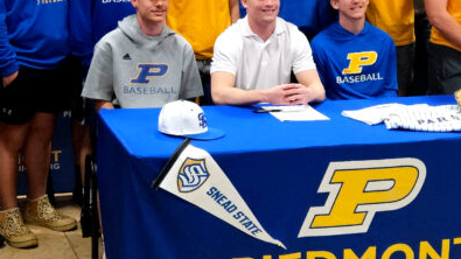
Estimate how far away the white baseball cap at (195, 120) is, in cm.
296.1
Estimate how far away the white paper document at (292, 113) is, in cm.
333.0
